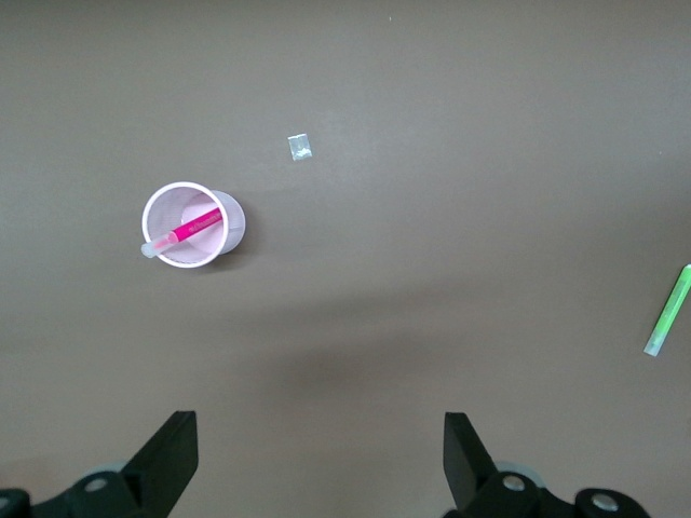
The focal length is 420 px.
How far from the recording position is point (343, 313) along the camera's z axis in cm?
54.9

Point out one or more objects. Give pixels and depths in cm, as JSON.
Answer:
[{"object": "cup", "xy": [231, 227], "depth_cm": 46.5}, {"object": "marker", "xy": [195, 229], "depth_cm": 46.2}]

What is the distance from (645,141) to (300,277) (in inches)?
18.68

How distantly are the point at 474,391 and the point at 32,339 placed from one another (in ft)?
1.930

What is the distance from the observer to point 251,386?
55.7cm

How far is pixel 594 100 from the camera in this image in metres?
0.522

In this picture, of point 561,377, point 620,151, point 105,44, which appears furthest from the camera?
point 561,377

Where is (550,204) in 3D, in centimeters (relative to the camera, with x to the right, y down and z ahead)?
(26.0, -7.6, 53.8)

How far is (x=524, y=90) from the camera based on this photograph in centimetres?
51.9

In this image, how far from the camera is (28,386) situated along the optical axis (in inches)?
21.63

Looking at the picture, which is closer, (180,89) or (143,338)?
(180,89)

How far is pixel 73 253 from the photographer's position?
52.9cm

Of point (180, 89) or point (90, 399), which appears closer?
point (180, 89)

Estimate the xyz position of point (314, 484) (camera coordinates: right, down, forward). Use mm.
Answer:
(-47, 306, 577)

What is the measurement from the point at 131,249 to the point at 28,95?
0.219 metres

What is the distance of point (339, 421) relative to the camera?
56.7cm

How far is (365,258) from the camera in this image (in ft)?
1.772

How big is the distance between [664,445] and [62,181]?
0.880 metres
